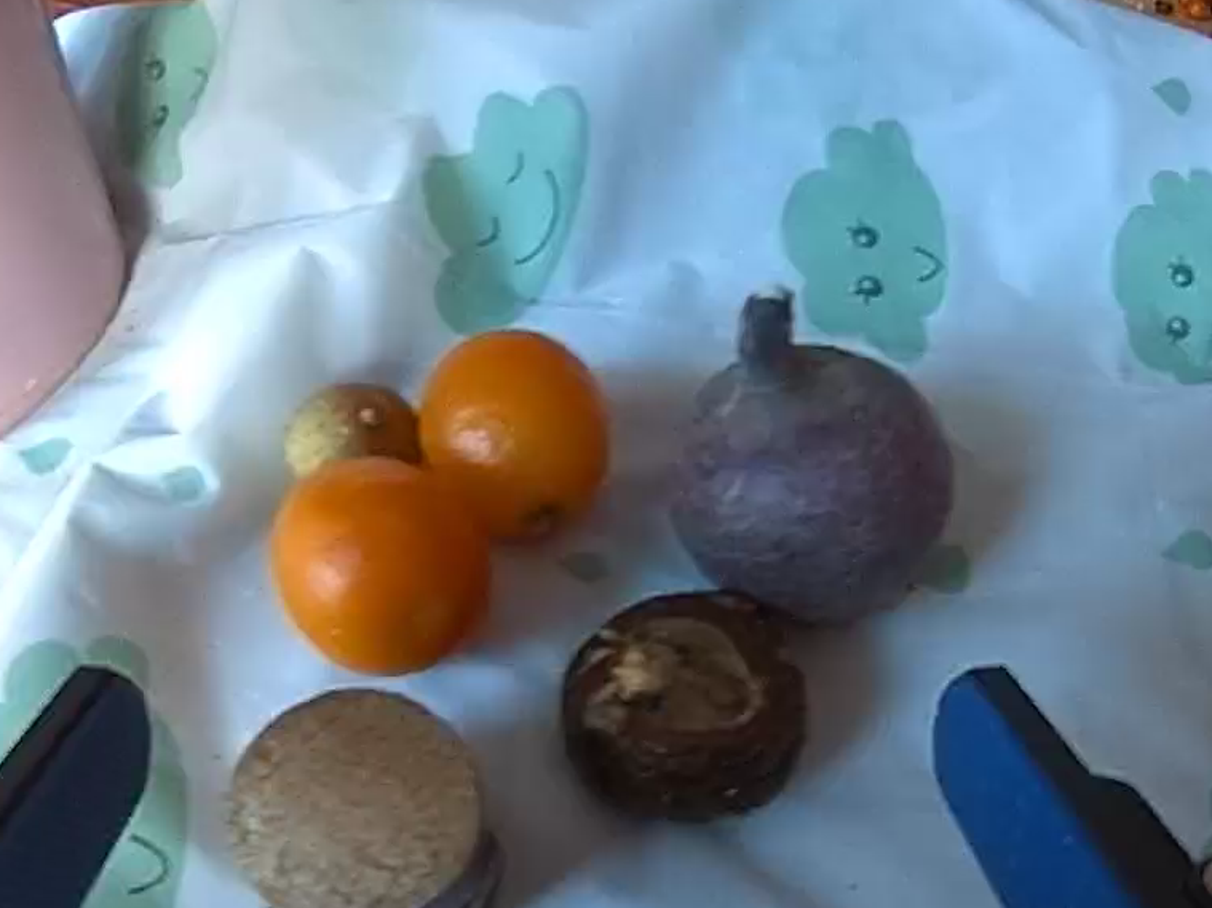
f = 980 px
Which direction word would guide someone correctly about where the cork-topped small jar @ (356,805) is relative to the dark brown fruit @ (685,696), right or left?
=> Left.
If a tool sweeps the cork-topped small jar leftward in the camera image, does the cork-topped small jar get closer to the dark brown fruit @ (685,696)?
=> No.
